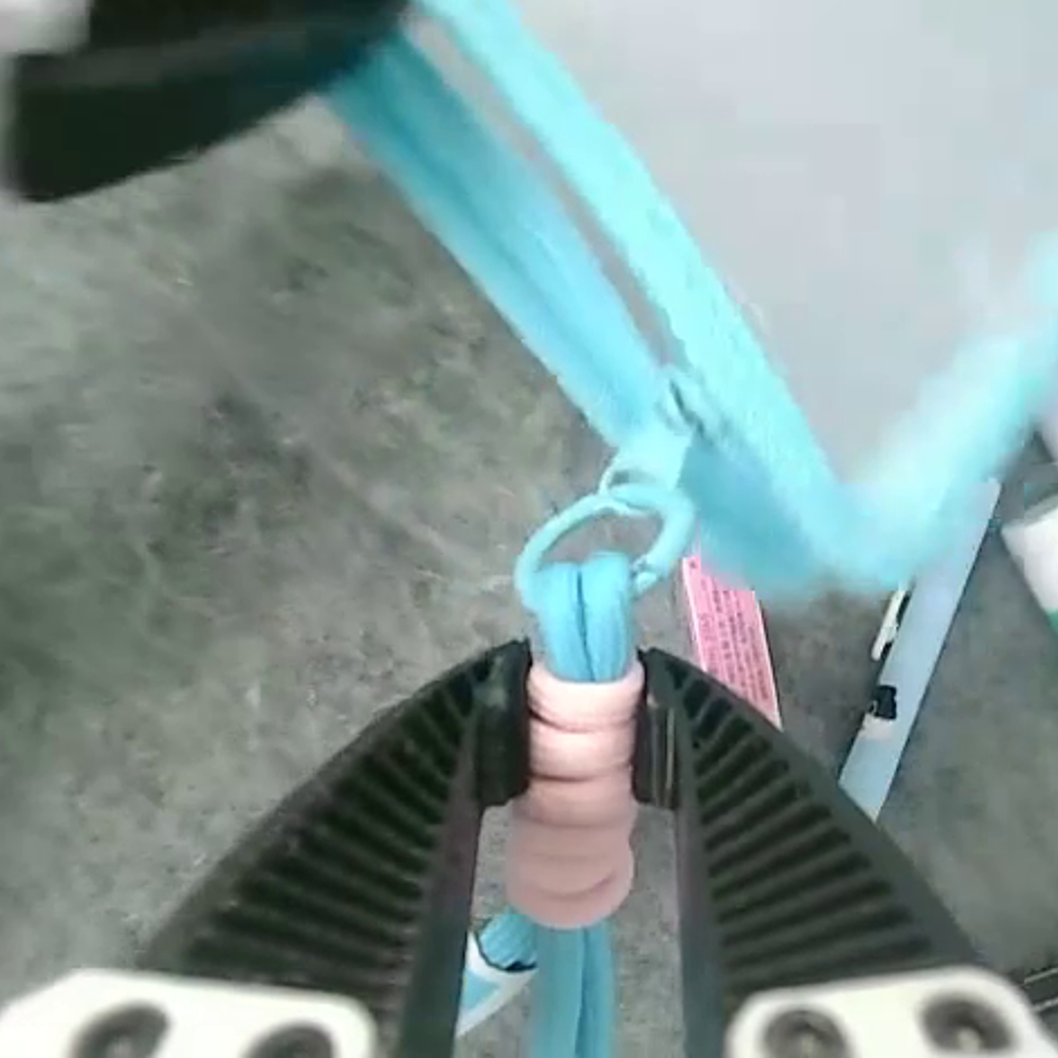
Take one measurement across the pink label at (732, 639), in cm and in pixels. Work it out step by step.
Actual span ~ 1.7 cm
Edge pixels: (693, 646), (766, 634)
Apparent span = sqrt((766 - 693)**2 + (646 - 634)**2) = 74 px
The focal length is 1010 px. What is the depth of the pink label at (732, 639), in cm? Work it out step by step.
Distance = focal length * actual span / apparent span = 1010 * 1.7 / 74 = 23.2 cm
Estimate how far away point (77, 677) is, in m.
0.217
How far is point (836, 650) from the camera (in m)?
0.241
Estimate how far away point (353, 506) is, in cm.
22.8
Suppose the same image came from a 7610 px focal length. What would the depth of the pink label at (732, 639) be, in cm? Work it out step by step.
Distance = focal length * actual span / apparent span = 7610 * 1.7 / 74 = 174.8 cm
